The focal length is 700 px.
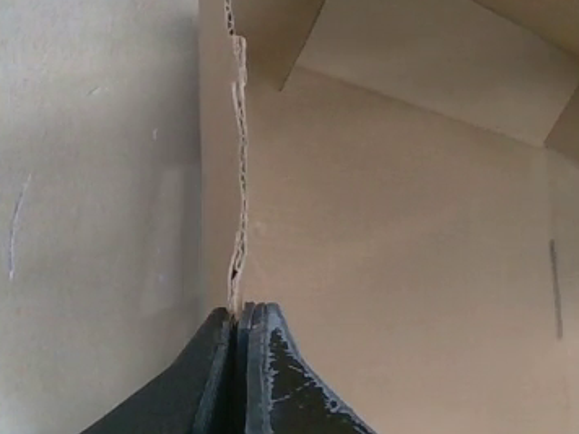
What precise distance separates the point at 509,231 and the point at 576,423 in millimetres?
112

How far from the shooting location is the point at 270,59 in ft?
0.962

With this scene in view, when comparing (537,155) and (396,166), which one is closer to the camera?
(396,166)

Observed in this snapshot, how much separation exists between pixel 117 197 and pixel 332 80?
0.375 feet

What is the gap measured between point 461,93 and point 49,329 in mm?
226

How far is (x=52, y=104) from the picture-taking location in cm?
25.0

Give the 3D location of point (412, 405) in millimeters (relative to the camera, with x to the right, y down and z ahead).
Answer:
(57, 88, 329)

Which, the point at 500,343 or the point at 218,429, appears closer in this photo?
the point at 218,429

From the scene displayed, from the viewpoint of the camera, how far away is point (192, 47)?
11.35 inches

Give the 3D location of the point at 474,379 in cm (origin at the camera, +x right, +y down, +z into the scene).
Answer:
(9.2, 8.1, 35.0)

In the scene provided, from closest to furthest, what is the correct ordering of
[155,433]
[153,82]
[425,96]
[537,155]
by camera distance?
1. [155,433]
2. [153,82]
3. [425,96]
4. [537,155]

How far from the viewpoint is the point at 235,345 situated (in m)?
0.135

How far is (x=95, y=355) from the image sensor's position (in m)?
0.254

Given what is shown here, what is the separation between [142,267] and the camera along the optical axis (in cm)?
26.8

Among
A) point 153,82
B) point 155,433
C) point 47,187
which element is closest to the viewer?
point 155,433

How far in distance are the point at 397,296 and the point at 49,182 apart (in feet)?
0.542

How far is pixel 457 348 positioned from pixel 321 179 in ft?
0.371

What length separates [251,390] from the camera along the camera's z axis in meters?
0.102

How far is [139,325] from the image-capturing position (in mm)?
265

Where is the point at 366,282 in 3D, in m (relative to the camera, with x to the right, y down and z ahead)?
(0.035, 0.029, 0.318)

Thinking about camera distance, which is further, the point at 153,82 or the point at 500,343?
the point at 500,343

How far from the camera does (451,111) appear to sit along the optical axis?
359mm

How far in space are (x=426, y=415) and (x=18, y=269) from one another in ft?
0.654
